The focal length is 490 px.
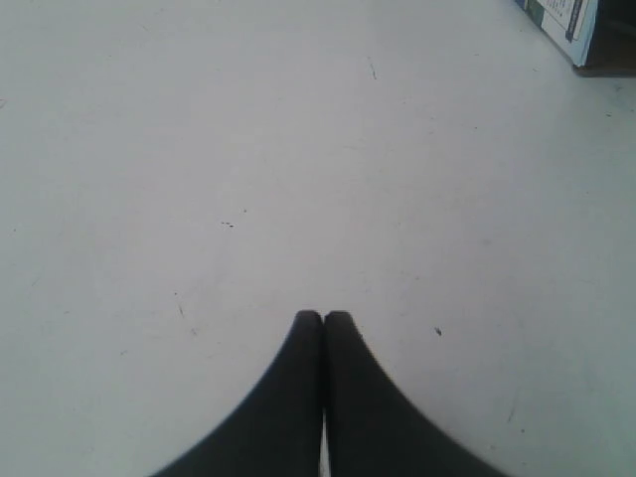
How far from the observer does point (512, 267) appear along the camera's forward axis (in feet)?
0.942

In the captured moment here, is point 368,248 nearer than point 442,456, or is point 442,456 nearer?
point 442,456

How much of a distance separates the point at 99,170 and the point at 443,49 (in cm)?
33.5

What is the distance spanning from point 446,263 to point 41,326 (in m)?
0.229

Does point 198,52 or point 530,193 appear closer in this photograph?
point 530,193

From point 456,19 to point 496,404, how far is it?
16.94 inches

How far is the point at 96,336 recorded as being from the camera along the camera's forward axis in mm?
261

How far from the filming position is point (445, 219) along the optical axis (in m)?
0.317

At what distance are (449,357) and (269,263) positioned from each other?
114 millimetres

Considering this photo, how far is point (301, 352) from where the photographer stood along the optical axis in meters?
0.094

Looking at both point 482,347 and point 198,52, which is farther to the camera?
point 198,52

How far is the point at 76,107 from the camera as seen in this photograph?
0.422m

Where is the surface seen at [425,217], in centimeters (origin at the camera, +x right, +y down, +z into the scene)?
(7.1, 0.0, 31.9)

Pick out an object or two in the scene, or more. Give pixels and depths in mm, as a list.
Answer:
- box (571, 30): 435 mm

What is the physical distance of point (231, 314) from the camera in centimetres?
26.8

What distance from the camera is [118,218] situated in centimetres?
32.5

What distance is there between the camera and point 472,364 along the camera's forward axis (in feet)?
0.798

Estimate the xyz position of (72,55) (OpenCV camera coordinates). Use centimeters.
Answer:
(-24.2, -16.0, 48.9)
